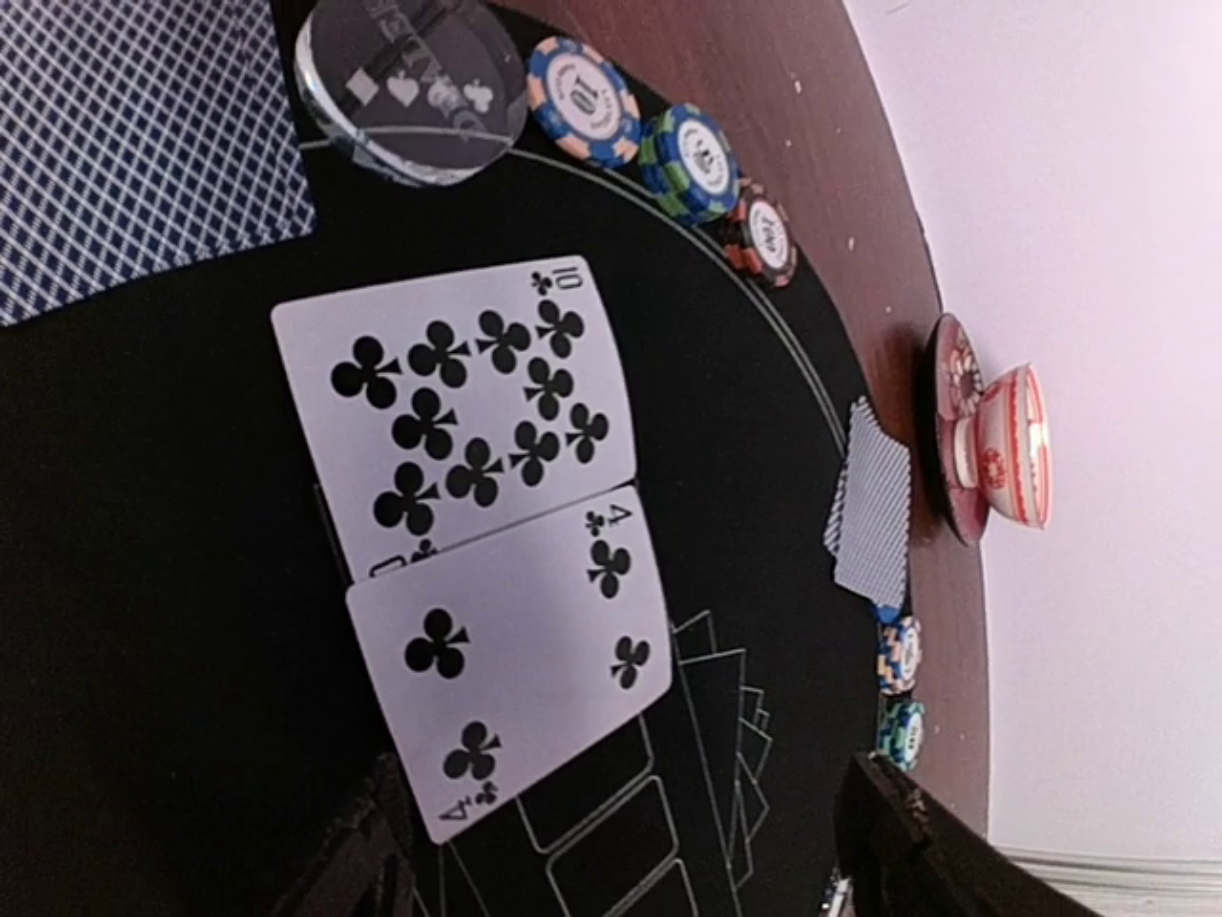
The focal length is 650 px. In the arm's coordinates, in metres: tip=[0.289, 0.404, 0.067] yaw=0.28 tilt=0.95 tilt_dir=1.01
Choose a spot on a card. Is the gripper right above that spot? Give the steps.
Card: at (516, 648)
Going straight down, the gripper lands at: (459, 738)
Offset right in the picture ~ 0.016 m
Offset up in the picture ~ 0.018 m
Picture right, in the arm's axes = (cos(yaw), sin(yaw)) = (cos(0.28), sin(0.28)) = (0.961, 0.276)
Picture up, in the arm's axes = (-sin(yaw), cos(yaw)) = (-0.276, 0.961)
Move = offset right * picture right + offset up * picture up = 0.016 * (0.961, 0.276) + 0.018 * (-0.276, 0.961) = (0.010, 0.022) m
Target = tip + move = (0.289, 0.404) + (0.010, 0.022) = (0.299, 0.426) m
Length of the move = sqrt(0.010**2 + 0.022**2) = 0.024 m
Lined up (within 0.02 m)? 0.024 >= 0.02, so no
